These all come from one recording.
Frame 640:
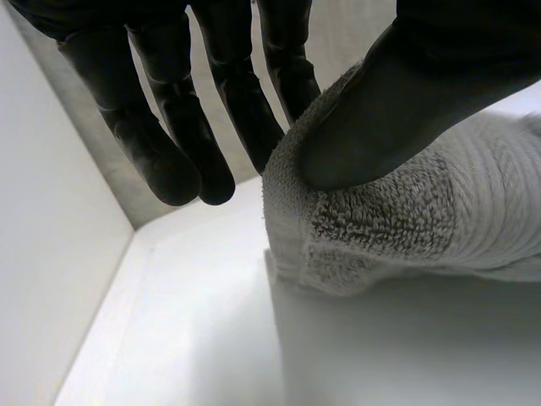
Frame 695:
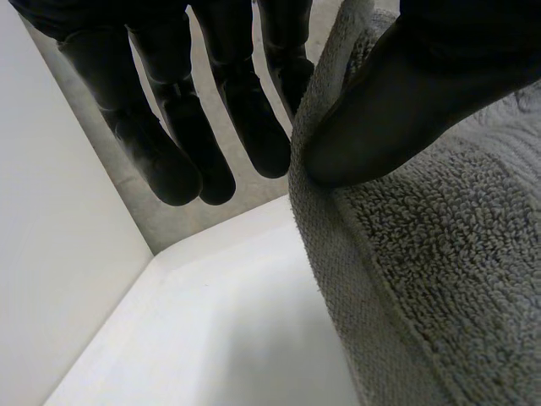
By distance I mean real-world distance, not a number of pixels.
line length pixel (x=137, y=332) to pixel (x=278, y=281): 15 cm
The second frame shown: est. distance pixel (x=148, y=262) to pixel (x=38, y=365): 27 cm
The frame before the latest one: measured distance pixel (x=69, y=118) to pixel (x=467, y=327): 75 cm
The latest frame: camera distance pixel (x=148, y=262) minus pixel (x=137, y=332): 23 cm
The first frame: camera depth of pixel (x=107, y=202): 68 cm
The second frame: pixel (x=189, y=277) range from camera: 41 cm
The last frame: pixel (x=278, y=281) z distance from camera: 30 cm
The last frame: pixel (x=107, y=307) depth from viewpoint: 41 cm
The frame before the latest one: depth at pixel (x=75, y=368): 38 cm
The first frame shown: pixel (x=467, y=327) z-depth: 25 cm
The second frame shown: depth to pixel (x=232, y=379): 21 cm
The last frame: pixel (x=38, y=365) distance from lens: 29 cm
